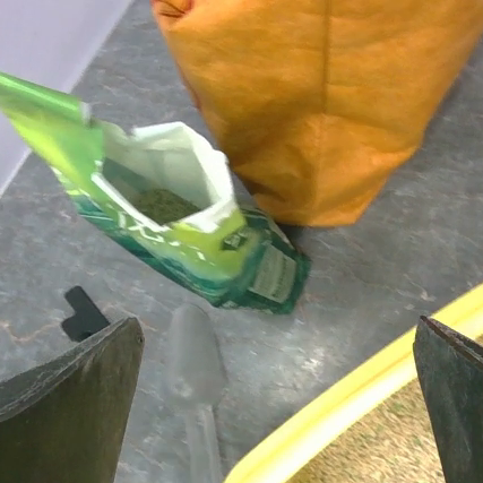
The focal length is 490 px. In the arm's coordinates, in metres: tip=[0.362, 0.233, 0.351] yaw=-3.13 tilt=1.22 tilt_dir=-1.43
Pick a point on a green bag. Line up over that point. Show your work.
Green bag: at (117, 174)
Going straight down, the gripper lands at: (373, 383)
Offset right in the picture ≈ -0.158 m
Offset up in the picture ≈ 0.143 m
Picture right, in the arm's axes = (cos(yaw), sin(yaw)) = (cos(-3.13), sin(-3.13)) = (-1.000, -0.012)
Picture up, in the arm's axes = (-sin(yaw), cos(yaw)) = (0.012, -1.000)
Move = offset right × picture right + offset up × picture up = -0.158 × (-1.000, -0.012) + 0.143 × (0.012, -1.000) = (0.160, -0.141) m
Goal = tip + move = (0.362, 0.233) + (0.160, -0.141) = (0.522, 0.092) m
Distance to move = √(0.160² + (-0.141)²) = 0.213 m
Already lined up (within 0.02 m)? 0.213 ≥ 0.02, so no
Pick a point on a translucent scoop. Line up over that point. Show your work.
Translucent scoop: at (196, 379)
Going straight down, the gripper lands at: (373, 383)
Offset right in the picture ≈ -0.195 m
Offset up in the picture ≈ 0.021 m
Picture right, in the arm's axes = (cos(yaw), sin(yaw)) = (cos(-3.13), sin(-3.13)) = (-1.000, -0.012)
Picture up, in the arm's axes = (-sin(yaw), cos(yaw)) = (0.012, -1.000)
Move = offset right × picture right + offset up × picture up = -0.195 × (-1.000, -0.012) + 0.021 × (0.012, -1.000) = (0.195, -0.019) m
Goal = tip + move = (0.362, 0.233) + (0.195, -0.019) = (0.557, 0.214) m
Distance to move = √(0.195² + (-0.019)²) = 0.196 m
Already lined up (within 0.02 m)? 0.196 ≥ 0.02, so no
